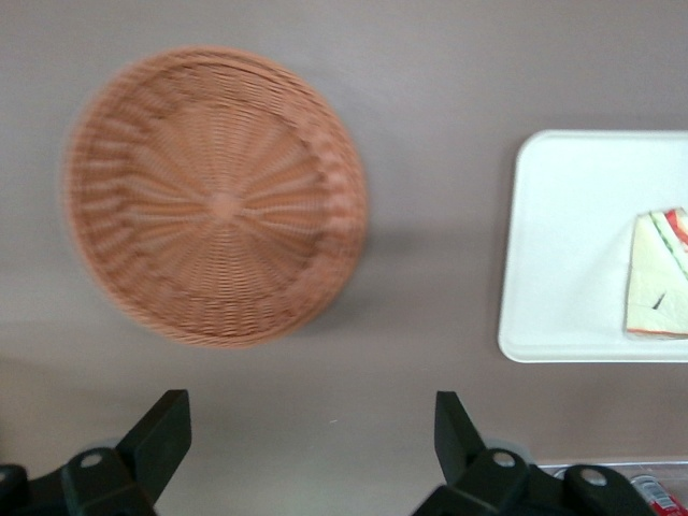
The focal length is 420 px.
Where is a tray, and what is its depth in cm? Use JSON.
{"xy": [569, 247], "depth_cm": 47.4}
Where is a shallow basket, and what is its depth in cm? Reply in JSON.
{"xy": [218, 199], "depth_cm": 44.7}
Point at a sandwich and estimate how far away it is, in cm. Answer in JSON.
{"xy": [657, 282], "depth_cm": 44.7}
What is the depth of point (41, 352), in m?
0.504
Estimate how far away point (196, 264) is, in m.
0.461
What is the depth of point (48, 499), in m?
0.098
